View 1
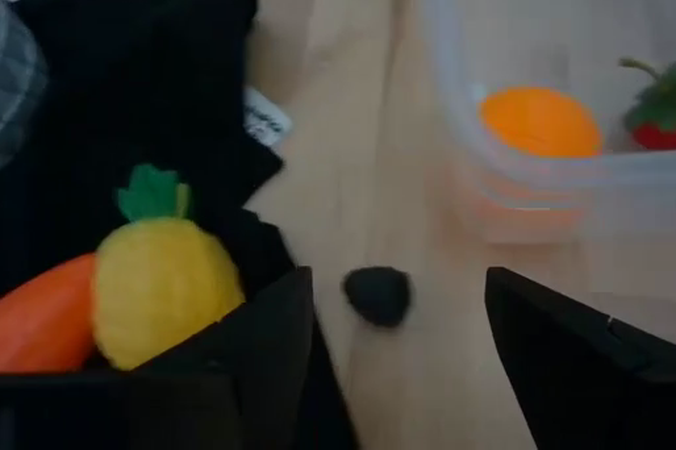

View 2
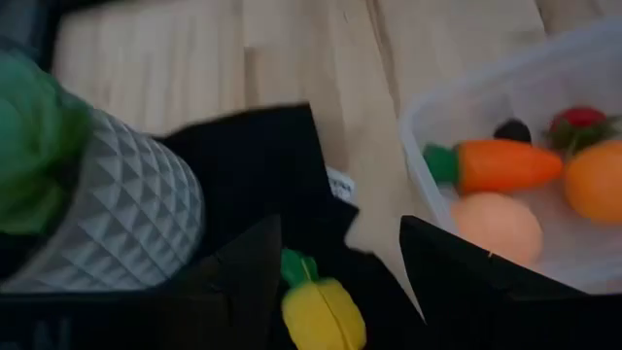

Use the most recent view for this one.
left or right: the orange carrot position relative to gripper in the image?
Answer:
Right
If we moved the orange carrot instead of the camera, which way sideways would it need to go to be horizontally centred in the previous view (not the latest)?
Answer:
Right
